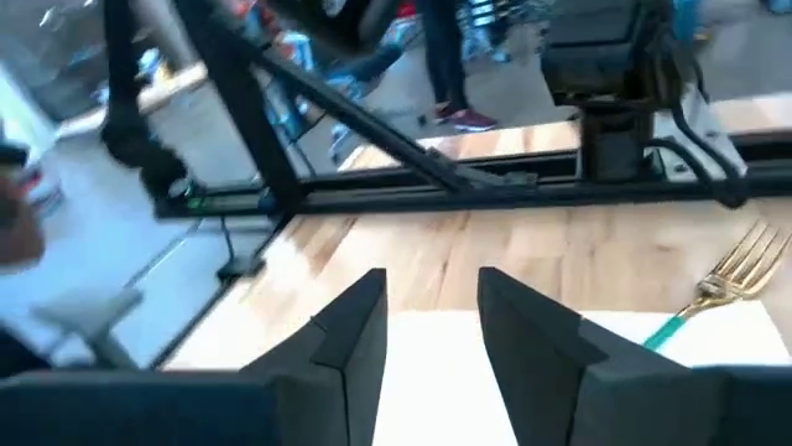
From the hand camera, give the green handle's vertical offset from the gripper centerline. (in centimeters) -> 7.9 down
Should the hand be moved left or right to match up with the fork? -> right
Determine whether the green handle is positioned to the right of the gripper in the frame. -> Yes.
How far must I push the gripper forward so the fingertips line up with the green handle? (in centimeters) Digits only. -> 9.7
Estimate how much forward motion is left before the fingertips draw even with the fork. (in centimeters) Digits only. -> 13.0
